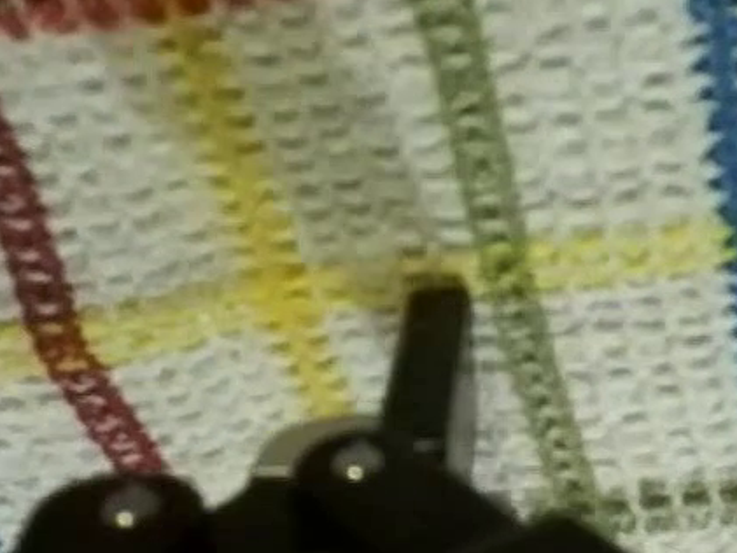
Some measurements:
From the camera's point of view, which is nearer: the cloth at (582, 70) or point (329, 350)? cloth at (582, 70)
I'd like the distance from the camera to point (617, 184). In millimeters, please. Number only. 145
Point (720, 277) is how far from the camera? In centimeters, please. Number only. 15
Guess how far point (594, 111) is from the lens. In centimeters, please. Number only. 14
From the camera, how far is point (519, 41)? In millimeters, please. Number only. 137
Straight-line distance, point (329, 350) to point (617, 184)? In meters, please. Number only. 0.04
